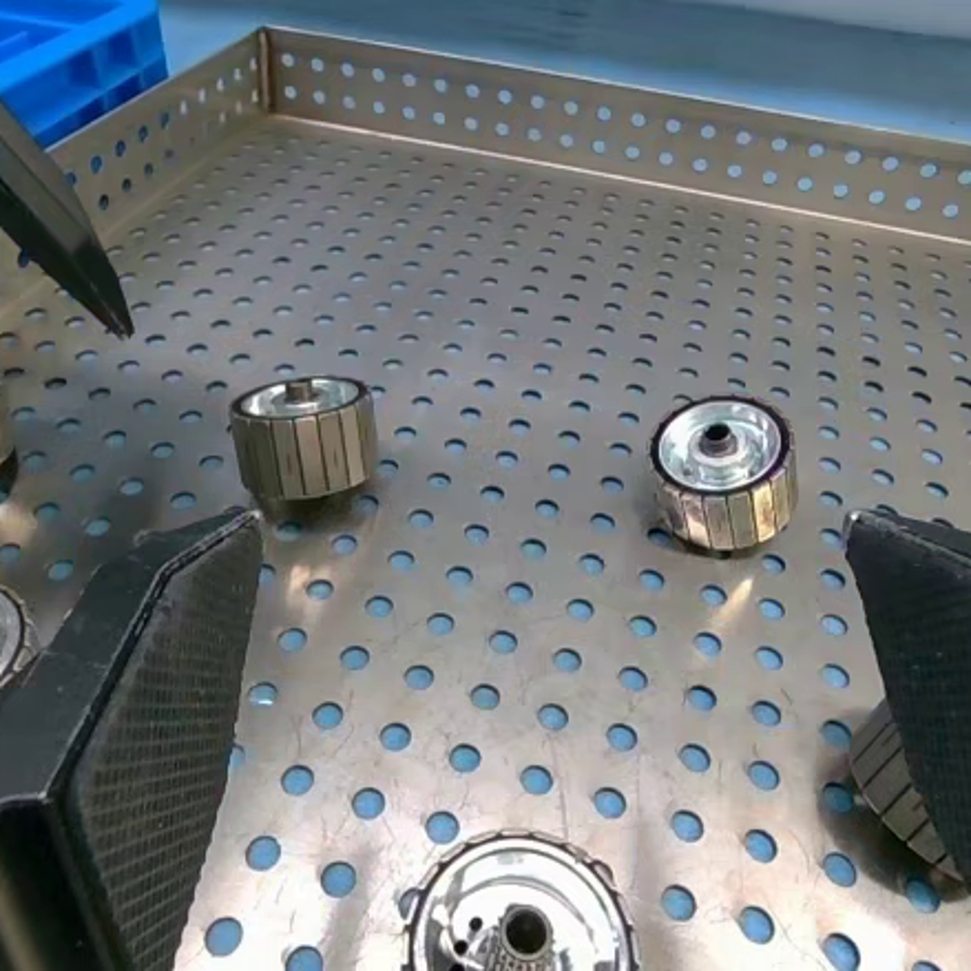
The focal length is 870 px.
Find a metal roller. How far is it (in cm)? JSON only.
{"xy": [308, 441], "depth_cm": 21.3}
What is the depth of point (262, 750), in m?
0.18
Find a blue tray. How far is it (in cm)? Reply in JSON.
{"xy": [67, 47], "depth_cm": 31.3}
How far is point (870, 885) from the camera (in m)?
0.16
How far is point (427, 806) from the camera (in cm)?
17.2
